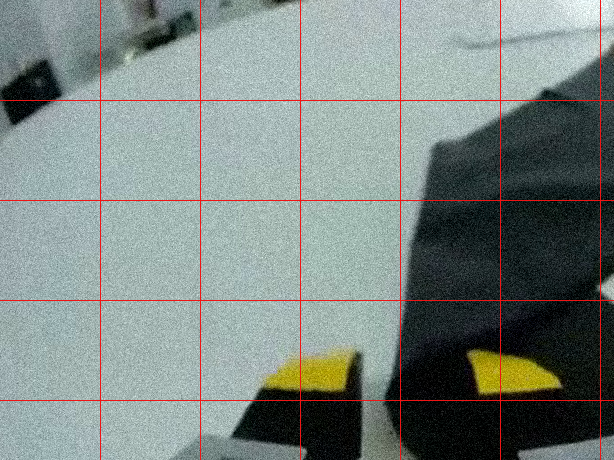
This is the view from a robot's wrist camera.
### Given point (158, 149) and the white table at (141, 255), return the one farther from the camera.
point (158, 149)

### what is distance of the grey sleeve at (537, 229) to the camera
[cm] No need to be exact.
14

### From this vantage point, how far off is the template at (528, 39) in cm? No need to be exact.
32

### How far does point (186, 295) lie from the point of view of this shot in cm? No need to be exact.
19

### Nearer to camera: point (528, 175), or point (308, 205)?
point (528, 175)

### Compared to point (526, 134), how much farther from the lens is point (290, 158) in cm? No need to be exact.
6

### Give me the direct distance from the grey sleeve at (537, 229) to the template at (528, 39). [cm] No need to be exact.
29

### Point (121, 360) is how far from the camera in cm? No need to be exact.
17

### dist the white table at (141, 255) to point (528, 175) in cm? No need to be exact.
23

